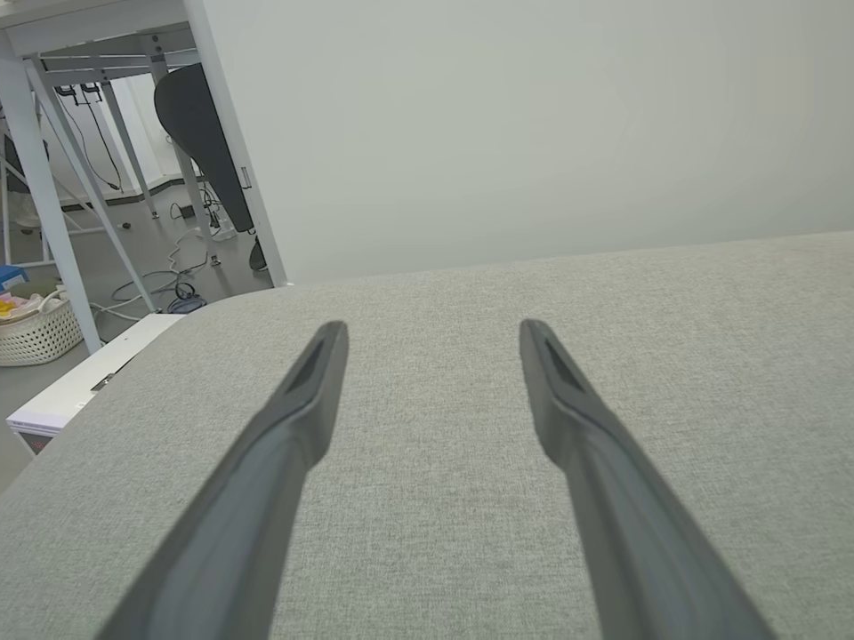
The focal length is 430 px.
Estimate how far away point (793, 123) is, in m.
0.60
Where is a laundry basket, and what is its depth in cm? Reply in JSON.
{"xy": [20, 329], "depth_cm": 111.4}
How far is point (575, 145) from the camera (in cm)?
64.5
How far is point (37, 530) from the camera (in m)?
0.26
